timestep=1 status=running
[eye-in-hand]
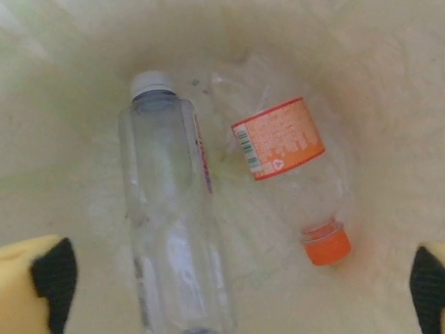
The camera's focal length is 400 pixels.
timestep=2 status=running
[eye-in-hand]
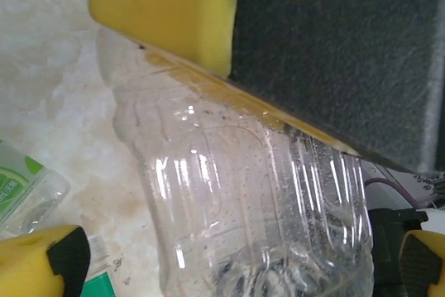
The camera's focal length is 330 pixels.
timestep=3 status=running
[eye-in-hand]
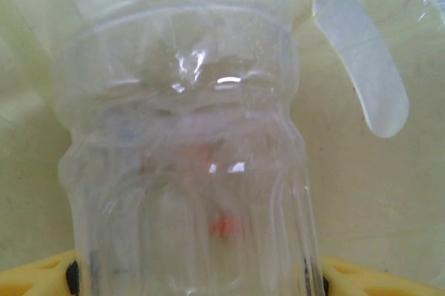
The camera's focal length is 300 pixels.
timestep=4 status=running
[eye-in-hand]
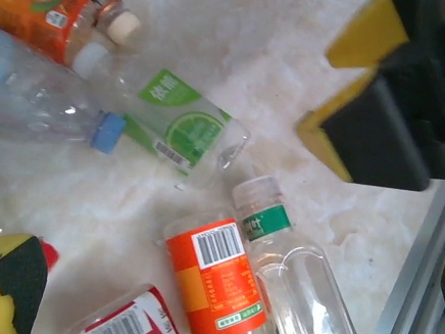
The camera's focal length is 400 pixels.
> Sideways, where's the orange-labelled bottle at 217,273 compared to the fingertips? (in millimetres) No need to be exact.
17 mm to the left
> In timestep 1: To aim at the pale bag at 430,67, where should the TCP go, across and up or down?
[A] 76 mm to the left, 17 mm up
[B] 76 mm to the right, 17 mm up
[B] 76 mm to the right, 17 mm up
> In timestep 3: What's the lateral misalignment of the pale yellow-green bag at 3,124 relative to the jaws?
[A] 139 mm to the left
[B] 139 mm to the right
[A] 139 mm to the left
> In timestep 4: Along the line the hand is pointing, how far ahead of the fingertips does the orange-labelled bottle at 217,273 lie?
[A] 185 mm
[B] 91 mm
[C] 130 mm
[C] 130 mm
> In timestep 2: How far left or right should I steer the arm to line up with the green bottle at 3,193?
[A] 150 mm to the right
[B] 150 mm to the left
[B] 150 mm to the left
